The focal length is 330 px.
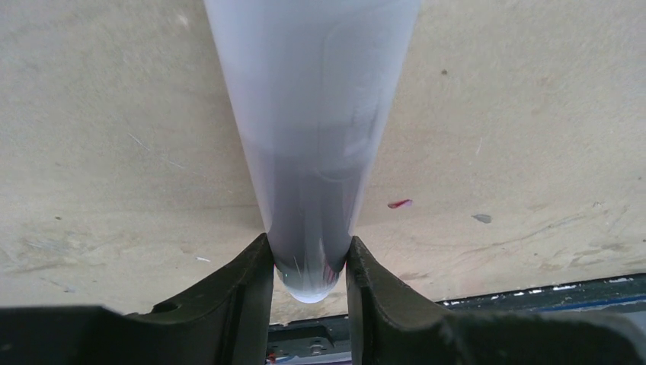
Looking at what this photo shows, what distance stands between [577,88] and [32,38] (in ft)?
0.488

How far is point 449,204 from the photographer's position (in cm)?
15.1

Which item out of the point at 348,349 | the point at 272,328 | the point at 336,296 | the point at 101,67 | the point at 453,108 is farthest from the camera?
the point at 348,349

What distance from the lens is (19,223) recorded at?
0.442ft

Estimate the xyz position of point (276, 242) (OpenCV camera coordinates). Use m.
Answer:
(-0.019, 0.021, 0.117)

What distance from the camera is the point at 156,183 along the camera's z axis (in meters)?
0.121

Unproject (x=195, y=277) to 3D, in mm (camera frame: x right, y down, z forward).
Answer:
(-80, 56, 196)

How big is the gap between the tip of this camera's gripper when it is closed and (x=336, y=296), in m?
0.113

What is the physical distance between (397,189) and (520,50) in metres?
0.067

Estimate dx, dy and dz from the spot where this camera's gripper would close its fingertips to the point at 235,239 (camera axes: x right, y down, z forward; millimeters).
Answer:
(-37, 2, 13)

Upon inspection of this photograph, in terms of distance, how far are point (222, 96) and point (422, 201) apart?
97 millimetres

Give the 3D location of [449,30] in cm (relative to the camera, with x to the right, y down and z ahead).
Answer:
(3.1, -3.9, 8.2)

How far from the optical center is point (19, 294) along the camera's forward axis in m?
0.195

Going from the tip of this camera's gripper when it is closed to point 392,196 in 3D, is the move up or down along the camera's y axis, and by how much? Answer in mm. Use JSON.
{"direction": "up", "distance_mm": 19}

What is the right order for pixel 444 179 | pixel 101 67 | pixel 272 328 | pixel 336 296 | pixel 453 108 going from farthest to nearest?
1. pixel 272 328
2. pixel 336 296
3. pixel 444 179
4. pixel 453 108
5. pixel 101 67

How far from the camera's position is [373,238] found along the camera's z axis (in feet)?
0.566

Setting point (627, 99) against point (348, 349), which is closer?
point (627, 99)

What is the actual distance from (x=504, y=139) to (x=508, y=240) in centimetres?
9.8

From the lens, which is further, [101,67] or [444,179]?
[444,179]

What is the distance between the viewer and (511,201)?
154mm

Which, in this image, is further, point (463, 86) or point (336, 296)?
point (336, 296)

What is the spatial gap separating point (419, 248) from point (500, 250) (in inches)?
2.21

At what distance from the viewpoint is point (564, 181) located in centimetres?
14.4

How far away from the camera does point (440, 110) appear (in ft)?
0.341

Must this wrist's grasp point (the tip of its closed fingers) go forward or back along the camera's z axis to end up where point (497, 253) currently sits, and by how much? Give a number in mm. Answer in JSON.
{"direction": "forward", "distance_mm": 57}

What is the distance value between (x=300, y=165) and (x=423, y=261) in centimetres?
14.7

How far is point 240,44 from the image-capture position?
6.5 centimetres
